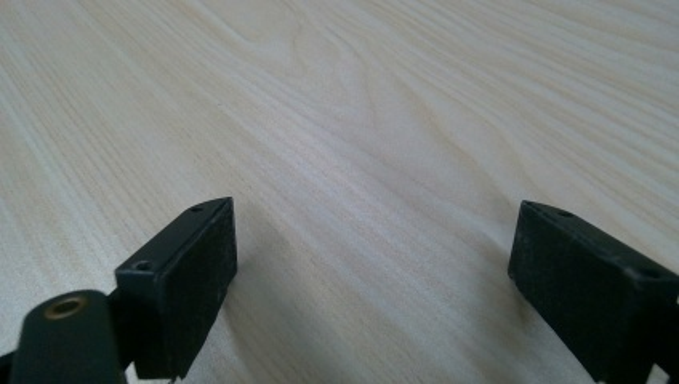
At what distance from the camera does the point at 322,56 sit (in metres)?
0.145

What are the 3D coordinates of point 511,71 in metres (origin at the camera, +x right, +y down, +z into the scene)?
(0.071, -0.049, 0.141)

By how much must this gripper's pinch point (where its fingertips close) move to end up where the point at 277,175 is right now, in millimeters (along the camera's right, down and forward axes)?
(-29, -12, 6)

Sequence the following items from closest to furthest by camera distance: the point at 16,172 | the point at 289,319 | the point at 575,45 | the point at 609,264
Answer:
the point at 609,264 < the point at 289,319 < the point at 16,172 < the point at 575,45

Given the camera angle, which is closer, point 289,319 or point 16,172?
point 289,319

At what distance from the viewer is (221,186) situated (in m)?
0.116

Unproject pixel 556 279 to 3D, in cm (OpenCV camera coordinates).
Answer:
(4.6, 1.9, 7.4)

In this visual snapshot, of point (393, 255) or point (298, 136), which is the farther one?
point (298, 136)

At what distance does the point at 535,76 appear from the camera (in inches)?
5.51

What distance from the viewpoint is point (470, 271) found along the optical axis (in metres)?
0.102

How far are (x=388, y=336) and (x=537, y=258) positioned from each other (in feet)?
0.139

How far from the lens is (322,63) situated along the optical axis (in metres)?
0.144

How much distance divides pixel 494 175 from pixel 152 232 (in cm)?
11.3

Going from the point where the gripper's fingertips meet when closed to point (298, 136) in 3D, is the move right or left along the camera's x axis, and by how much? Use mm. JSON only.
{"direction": "left", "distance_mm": 23}

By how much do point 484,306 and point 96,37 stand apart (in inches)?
7.33

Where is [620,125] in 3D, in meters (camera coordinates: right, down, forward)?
(0.104, -0.024, 0.128)

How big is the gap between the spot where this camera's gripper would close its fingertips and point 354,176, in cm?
1.3

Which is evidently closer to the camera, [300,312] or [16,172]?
[300,312]

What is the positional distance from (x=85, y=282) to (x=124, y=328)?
5.7 cm

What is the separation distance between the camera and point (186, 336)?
6.5cm

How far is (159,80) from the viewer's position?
13.9 centimetres

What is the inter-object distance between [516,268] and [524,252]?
0.013 m

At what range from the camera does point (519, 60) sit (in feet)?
0.474

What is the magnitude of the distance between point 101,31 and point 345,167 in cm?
13.0

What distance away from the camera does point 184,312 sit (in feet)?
0.210

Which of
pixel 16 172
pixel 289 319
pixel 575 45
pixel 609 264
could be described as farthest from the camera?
pixel 575 45

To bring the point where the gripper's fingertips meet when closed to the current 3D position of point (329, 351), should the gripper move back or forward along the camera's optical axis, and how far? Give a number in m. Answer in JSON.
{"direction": "back", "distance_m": 0.020}
